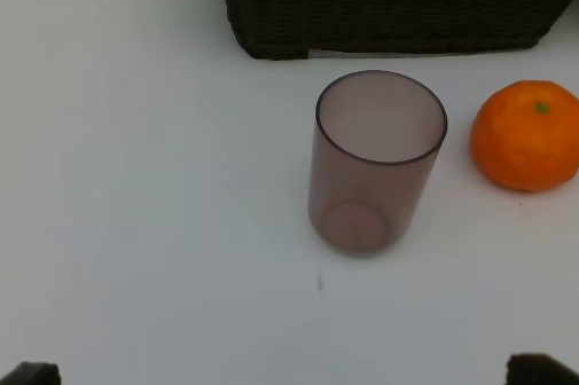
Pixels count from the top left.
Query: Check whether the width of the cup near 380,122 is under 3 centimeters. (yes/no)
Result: No
